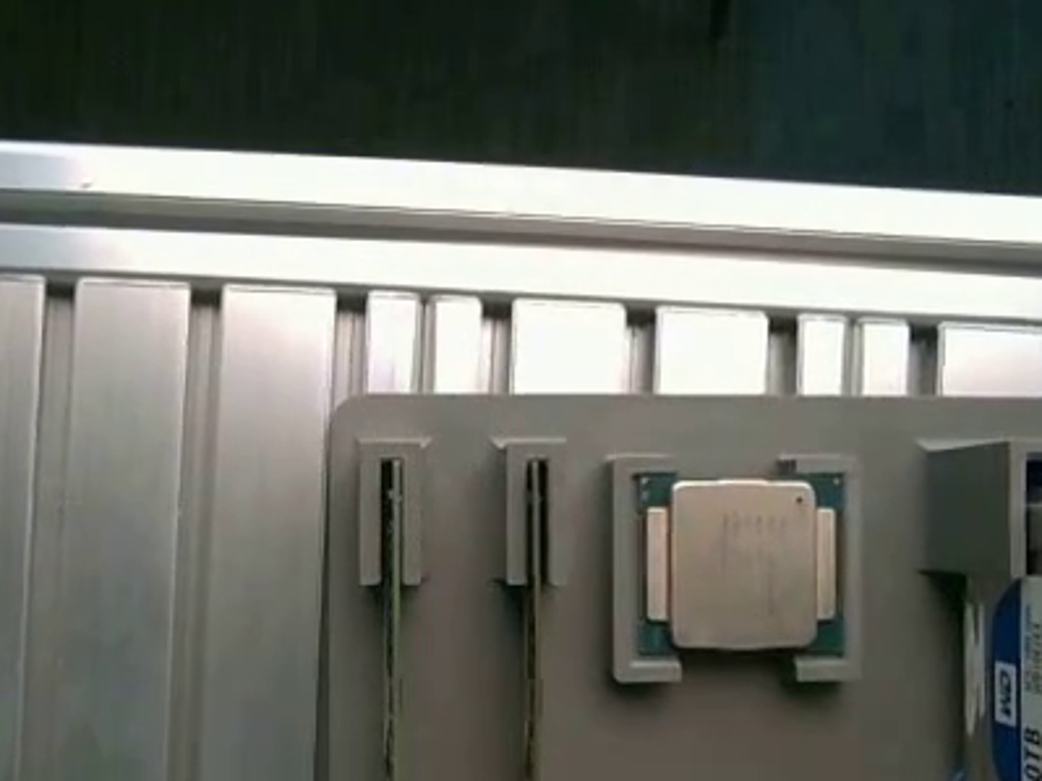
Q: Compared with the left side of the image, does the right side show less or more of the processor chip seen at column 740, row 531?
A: more
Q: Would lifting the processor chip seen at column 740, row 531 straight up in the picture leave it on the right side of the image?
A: yes
